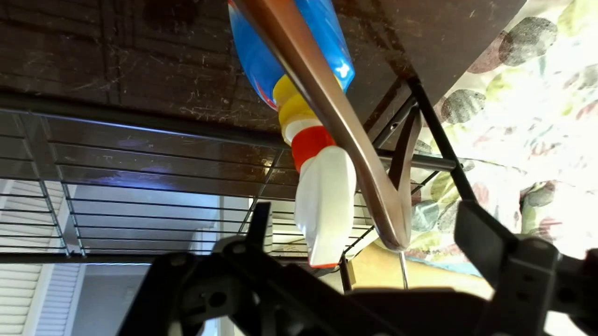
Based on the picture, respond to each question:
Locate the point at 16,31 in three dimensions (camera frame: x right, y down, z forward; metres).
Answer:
(-0.286, -0.140, 0.345)

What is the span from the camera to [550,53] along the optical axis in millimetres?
1021

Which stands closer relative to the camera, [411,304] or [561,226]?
[411,304]

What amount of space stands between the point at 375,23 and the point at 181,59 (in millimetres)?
227

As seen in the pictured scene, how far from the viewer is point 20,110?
24.4 cm

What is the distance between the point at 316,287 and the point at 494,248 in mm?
79

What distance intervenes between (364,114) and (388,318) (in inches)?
17.86

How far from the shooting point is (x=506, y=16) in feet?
1.34

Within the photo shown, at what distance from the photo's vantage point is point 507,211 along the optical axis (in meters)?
1.44

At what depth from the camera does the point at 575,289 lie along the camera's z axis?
111 millimetres

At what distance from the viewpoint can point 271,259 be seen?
10.7 centimetres

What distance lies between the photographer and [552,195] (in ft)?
5.75

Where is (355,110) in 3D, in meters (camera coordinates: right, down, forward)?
(0.080, -0.089, 0.505)

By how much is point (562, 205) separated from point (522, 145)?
64.2 centimetres

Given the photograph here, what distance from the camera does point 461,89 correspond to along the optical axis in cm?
108.9

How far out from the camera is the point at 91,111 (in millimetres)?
258

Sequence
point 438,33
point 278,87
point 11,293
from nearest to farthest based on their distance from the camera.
point 278,87 < point 438,33 < point 11,293

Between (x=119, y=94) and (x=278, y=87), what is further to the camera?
(x=119, y=94)

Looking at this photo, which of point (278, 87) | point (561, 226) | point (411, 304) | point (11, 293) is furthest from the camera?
point (561, 226)

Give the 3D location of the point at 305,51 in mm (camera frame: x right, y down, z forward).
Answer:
(2, -58, 166)

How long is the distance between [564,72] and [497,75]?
0.23 metres

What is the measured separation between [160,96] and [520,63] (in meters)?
1.06

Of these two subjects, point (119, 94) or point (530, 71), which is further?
point (530, 71)
